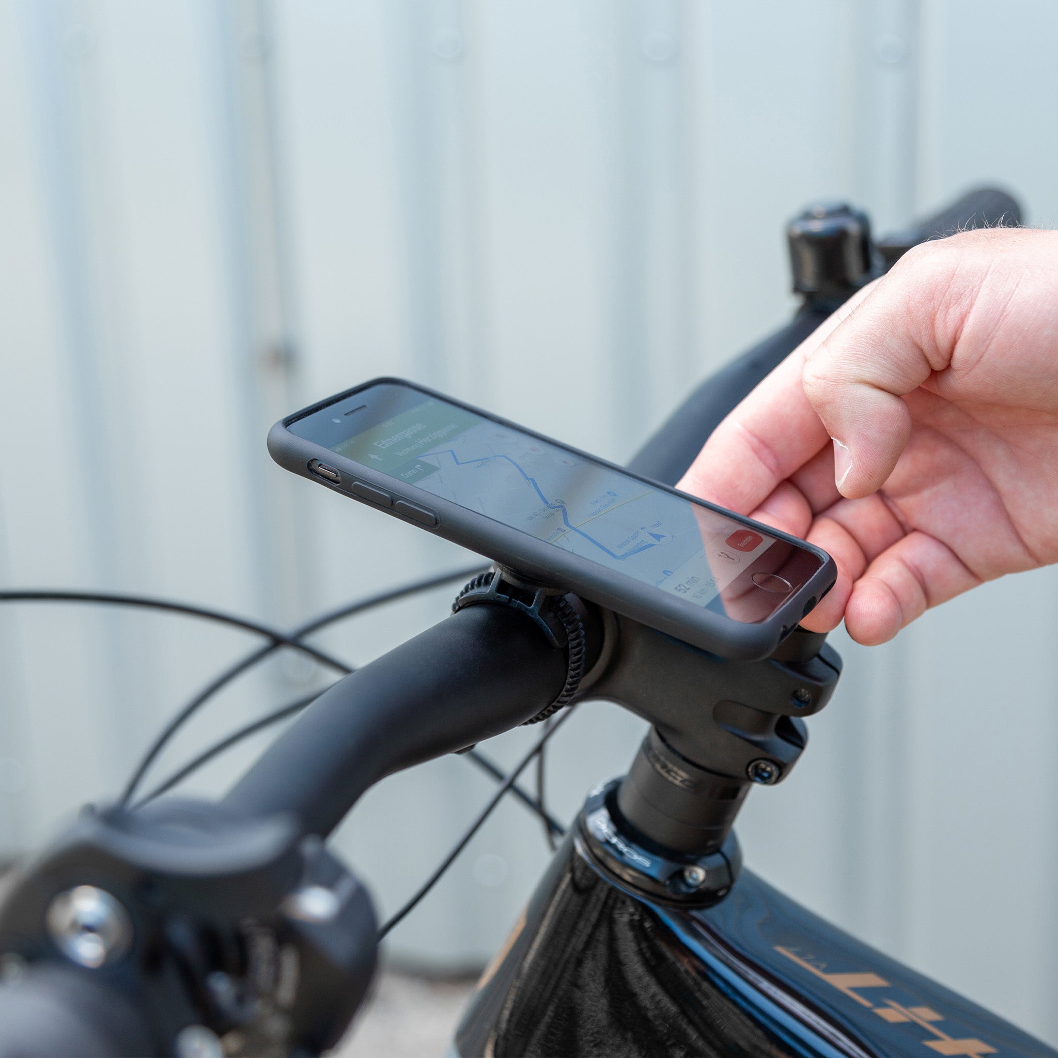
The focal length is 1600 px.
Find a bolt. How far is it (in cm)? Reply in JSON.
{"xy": [89, 926], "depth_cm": 25.7}
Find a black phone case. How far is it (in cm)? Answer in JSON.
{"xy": [551, 556], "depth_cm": 36.6}
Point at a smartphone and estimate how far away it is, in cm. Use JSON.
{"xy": [560, 514], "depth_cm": 39.0}
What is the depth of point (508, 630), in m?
0.36
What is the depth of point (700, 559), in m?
0.39
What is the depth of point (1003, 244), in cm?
45.2
